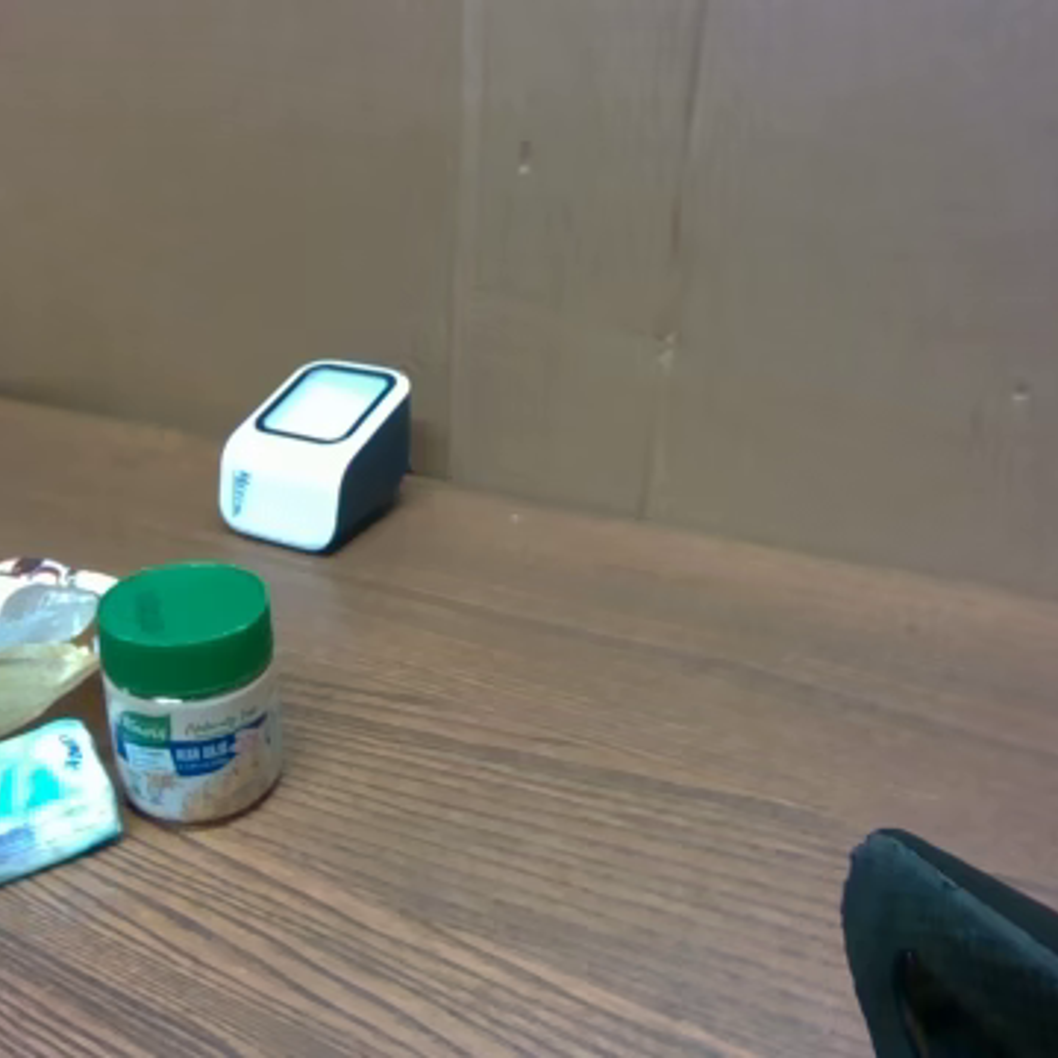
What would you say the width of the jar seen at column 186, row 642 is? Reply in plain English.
Best guess: 6.2 centimeters.
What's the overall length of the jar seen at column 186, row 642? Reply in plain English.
It's about 10.1 centimeters long.
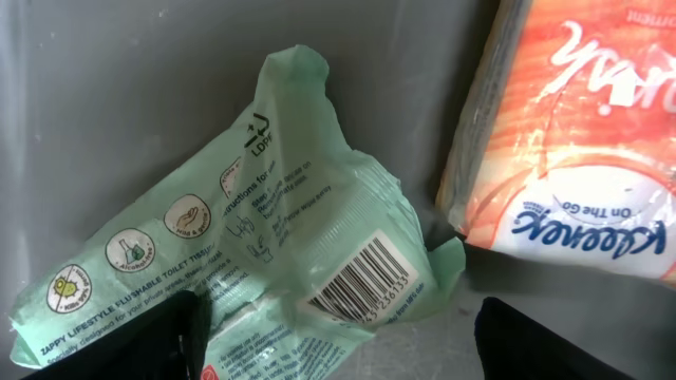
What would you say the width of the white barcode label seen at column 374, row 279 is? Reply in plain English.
Best guess: 2.3 centimeters.
